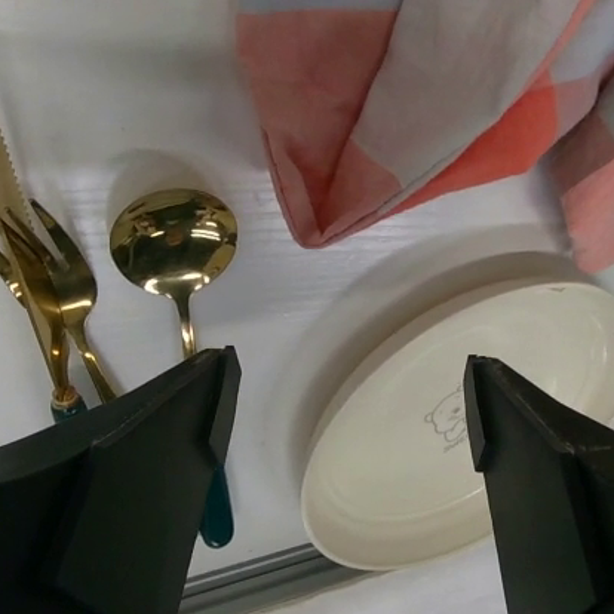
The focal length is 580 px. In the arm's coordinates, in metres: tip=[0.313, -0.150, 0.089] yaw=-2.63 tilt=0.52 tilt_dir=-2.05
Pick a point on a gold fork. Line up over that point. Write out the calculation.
Gold fork: at (68, 273)
Where the gripper would land: (259, 235)
Offset right in the image ≈ -0.063 m
Offset up in the image ≈ 0.003 m
Image right, in the arm's axes = (cos(yaw), sin(yaw)) = (cos(-2.63), sin(-2.63)) = (-0.872, -0.490)
Image up, in the arm's axes = (-sin(yaw), cos(yaw)) = (0.490, -0.872)
Move = offset right · image right + offset up · image up = -0.063 · (-0.872, -0.490) + 0.003 · (0.490, -0.872) = (0.056, 0.028) m
New position = tip + move = (0.313, -0.150) + (0.056, 0.028) = (0.369, -0.122) m
Length of the move = √(0.056² + 0.028²) = 0.063 m
Lined up before moving (within 0.02 m)? 0.063 ≥ 0.02, so no
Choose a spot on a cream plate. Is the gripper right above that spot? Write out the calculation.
Cream plate: at (392, 488)
Where the gripper would land: (259, 235)
Offset right in the image ≈ 0.059 m
Offset up in the image ≈ -0.175 m
Image right, in the arm's axes = (cos(yaw), sin(yaw)) = (cos(-2.63), sin(-2.63)) = (-0.872, -0.490)
Image up, in the arm's axes = (-sin(yaw), cos(yaw)) = (0.490, -0.872)
Move = offset right · image right + offset up · image up = 0.059 · (-0.872, -0.490) + (-0.175) · (0.490, -0.872) = (-0.137, 0.124) m
New position = tip + move = (0.313, -0.150) + (-0.137, 0.124) = (0.176, -0.026) m
Length of the move = √((-0.137)² + 0.124²) = 0.185 m
Lined up (within 0.02 m)? 0.185 ≥ 0.02, so no
